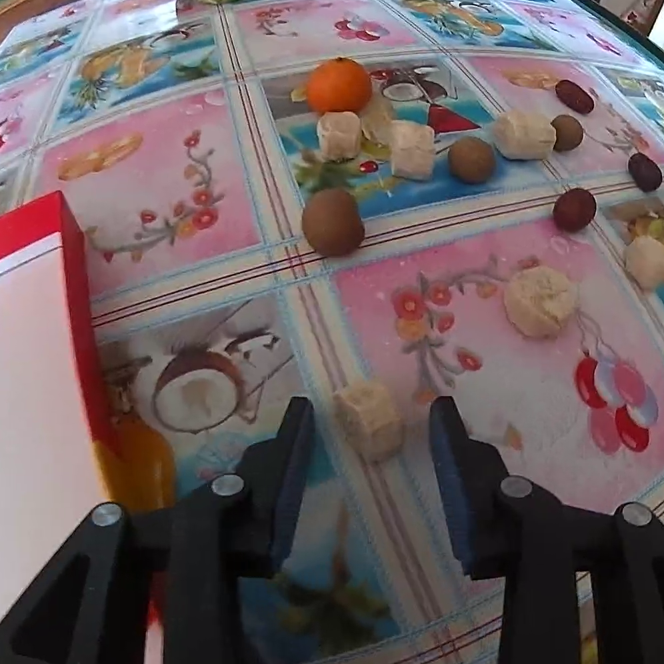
[request] Length of the beige cut chunk at column 367, row 414 (longest side)? Answer in m. Number only.
[reply] 0.026
[request] What's the length of the vector from the beige cut chunk at column 367, row 414 to the orange at column 338, row 86? Answer in m. Number only.
[reply] 0.154
[request] Range to the beige cut chunk at column 367, row 414? Answer in m. Number only.
[reply] 0.119
